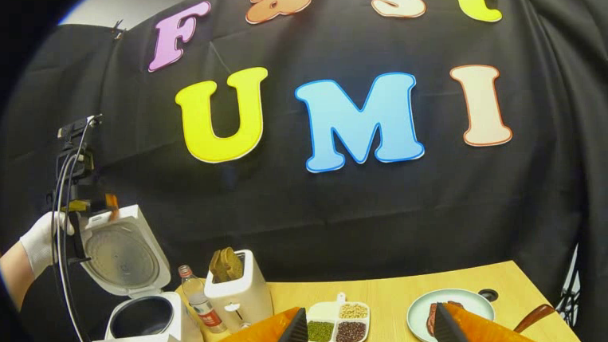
From this vantage point, how far off is the white toaster located at (x=240, y=292), in metres? 0.474 meters
From this vantage point, how far off is the small bottle located at (x=198, y=302), in metres? 0.496 meters
From this vantage point, how far off is the point at (x=249, y=155), in metres? 0.775 meters
From this vantage point, how far off is the wooden spoon located at (x=534, y=318), in metres? 0.195 meters
From this vantage point, how far off is the point at (x=268, y=281), in metres? 0.811 meters
From this vantage point, how far off is the point at (x=335, y=329), in metres? 0.464 meters
